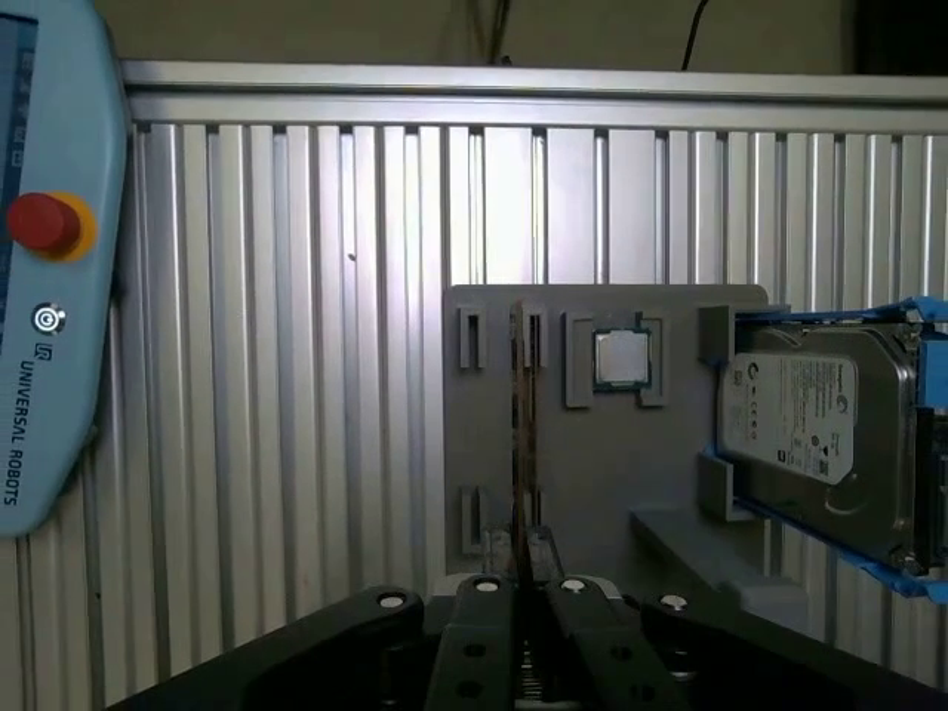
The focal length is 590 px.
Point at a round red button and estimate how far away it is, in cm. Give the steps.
Position in the image: (40, 221)
Endpoints: (43, 194), (43, 249)
Size in pixels = 249 - 194 = 55 px
True size ≈ 2.7 cm
Depth = focal length * true size / size in pixels = 590 * 2.7 / 55 = 29.0 cm
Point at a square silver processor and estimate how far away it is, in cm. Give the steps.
Position in the image: (619, 348)
Endpoints: (621, 331), (621, 388)
Size in pixels = 388 - 331 = 57 px
True size ≈ 3.5 cm
Depth = focal length * true size / size in pixels = 590 * 3.5 / 57 = 36.2 cm
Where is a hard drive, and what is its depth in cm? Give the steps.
Position in the image: (831, 422)
Endpoints: (833, 316), (833, 544)
Size in pixels = 544 - 316 = 228 px
True size ≈ 10.5 cm
Depth = focal length * true size / size in pixels = 590 * 10.5 / 228 = 27.2 cm
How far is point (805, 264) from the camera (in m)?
0.377
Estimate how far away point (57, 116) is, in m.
0.305
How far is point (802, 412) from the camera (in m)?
0.285
